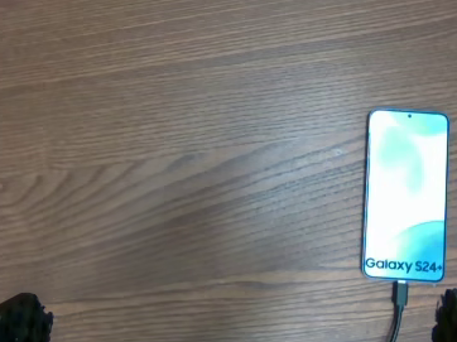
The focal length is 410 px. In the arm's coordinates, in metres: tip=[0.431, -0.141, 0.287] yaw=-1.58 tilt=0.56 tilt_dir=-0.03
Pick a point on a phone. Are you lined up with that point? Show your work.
Phone: at (409, 133)
Spot straight below the gripper: (240, 241)
Gap right in the image ~ 0.158 m
Gap up in the image ~ 0.102 m
Image right, in the arm's axes = (cos(yaw), sin(yaw)) = (cos(-1.58), sin(-1.58)) = (-0.009, -1.000)
Image up, in the arm's axes = (-sin(yaw), cos(yaw)) = (1.000, -0.009)
Move = gap right * image right + gap up * image up = 0.158 * (-0.009, -1.000) + 0.102 * (1.000, -0.009) = (0.101, -0.159) m
Target = tip + move = (0.431, -0.141) + (0.101, -0.159) = (0.532, -0.300) m
Distance to move = sqrt(0.101**2 + (-0.159)**2) = 0.188 m
Lined up (within 0.02 m)? 0.188 >= 0.02, so no
